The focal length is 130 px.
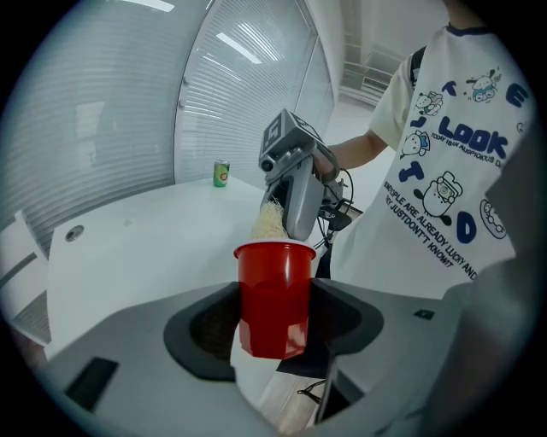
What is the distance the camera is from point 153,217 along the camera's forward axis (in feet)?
0.895

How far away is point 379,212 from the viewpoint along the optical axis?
152mm

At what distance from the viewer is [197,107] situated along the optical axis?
0.387 m

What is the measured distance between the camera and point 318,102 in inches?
53.18

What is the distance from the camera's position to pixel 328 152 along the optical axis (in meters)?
0.144

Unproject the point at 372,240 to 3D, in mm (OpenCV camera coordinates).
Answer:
(144, 37, 156)

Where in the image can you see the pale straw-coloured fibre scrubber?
(267, 224)

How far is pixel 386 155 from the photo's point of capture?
230.8 cm

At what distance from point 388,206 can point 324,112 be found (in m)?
2.368

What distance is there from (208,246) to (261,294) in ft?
0.767

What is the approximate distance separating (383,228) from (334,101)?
2970mm

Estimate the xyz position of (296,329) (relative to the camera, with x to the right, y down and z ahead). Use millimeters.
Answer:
(15, 74, 66)

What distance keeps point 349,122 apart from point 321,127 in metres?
0.914

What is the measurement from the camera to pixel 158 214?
28.7 cm

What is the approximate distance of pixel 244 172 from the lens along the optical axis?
0.880m

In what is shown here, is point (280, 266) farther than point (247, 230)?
No

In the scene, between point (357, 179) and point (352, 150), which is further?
point (357, 179)

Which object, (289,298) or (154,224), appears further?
(154,224)
